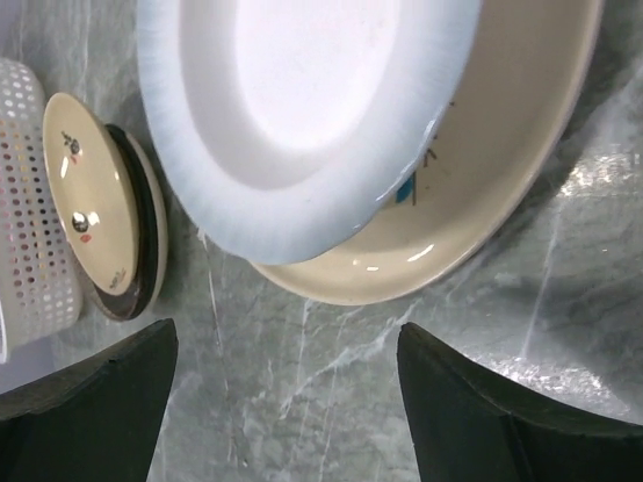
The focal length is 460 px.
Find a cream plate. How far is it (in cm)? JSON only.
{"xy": [88, 179], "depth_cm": 36.5}
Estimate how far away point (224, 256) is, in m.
0.288
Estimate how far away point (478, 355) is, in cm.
17.1
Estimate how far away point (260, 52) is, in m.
0.203
